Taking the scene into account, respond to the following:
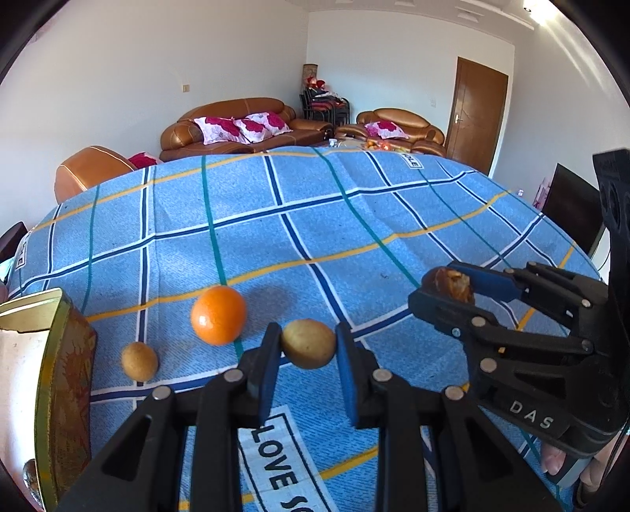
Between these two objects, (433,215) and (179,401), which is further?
(433,215)

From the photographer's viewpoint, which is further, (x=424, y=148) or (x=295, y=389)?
(x=424, y=148)

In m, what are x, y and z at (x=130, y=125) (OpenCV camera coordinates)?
(-1.699, -1.387, 1.520)

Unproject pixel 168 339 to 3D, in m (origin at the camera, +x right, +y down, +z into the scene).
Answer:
(-0.100, 0.051, 0.148)

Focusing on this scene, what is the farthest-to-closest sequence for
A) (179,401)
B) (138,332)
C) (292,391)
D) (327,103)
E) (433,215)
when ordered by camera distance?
(327,103) > (433,215) > (138,332) > (292,391) > (179,401)

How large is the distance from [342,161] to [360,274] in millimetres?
170

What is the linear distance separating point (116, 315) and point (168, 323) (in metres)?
0.061

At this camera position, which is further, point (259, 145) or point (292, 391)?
point (259, 145)

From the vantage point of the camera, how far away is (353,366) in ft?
0.276

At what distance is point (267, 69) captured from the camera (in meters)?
2.540

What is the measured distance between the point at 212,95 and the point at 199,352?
308.4 cm

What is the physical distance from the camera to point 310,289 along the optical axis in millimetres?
193

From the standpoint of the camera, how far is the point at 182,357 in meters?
0.141

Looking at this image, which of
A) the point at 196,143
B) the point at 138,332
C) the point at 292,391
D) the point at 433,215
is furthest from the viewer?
the point at 196,143

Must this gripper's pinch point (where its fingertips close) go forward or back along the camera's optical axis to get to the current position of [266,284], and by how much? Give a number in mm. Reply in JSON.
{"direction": "forward", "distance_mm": 64}

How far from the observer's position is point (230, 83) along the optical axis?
223.7 cm

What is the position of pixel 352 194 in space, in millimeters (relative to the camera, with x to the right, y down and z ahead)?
(54, -91, 279)

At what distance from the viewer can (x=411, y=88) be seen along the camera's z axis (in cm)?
272.2

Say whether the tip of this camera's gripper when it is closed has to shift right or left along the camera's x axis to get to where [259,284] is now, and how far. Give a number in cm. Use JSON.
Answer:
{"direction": "left", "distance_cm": 3.9}

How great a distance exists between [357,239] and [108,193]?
1.019ft

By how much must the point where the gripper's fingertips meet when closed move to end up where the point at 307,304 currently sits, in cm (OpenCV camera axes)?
(0.0, -0.8, 5.2)

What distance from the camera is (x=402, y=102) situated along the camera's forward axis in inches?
115.47

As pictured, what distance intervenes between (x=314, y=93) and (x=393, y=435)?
4.094m

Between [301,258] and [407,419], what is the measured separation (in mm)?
175

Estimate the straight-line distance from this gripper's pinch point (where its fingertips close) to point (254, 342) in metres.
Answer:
0.046

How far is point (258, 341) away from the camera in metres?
0.156

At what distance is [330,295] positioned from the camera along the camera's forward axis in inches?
7.47
